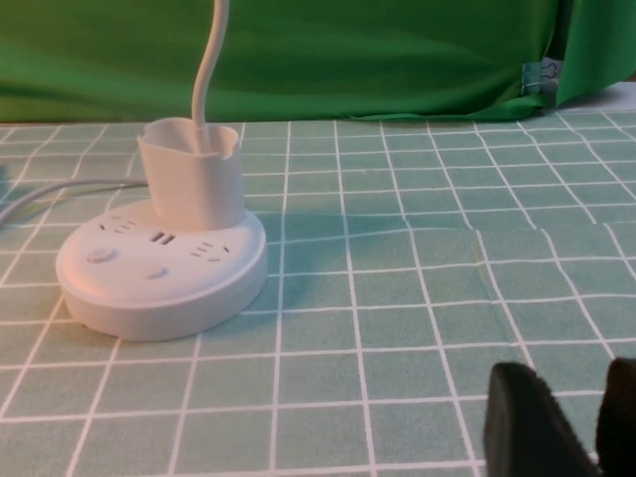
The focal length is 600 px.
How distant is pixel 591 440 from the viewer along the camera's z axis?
291 mm

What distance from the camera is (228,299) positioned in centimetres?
36.9

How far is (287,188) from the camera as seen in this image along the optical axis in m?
0.518

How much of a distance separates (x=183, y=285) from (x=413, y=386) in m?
0.147

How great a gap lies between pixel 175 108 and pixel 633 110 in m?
0.480

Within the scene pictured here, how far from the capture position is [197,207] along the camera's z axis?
1.311 feet

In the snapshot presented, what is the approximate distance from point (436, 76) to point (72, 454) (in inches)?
19.02

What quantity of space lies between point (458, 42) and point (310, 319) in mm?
367

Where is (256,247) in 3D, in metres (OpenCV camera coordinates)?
(-0.040, 0.006, 0.395)

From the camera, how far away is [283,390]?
0.329 metres

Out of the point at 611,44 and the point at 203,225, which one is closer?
the point at 203,225

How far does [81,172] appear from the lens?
0.555 metres

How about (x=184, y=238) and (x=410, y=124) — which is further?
(x=410, y=124)

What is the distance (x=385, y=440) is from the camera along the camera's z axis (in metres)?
0.298

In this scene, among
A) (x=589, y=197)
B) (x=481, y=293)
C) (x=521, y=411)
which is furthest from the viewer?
(x=589, y=197)

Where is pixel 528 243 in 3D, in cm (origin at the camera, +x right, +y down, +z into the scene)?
(15.4, 0.4, 43.2)

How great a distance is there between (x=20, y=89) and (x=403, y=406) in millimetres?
518

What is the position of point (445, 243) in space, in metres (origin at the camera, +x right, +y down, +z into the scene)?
(0.094, 0.004, 0.437)

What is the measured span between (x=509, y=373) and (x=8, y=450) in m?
0.287

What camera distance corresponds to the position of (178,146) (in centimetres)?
41.5

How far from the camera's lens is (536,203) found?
0.481 meters

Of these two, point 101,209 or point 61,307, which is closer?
point 61,307

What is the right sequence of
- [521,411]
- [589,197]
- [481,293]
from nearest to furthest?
[521,411], [481,293], [589,197]
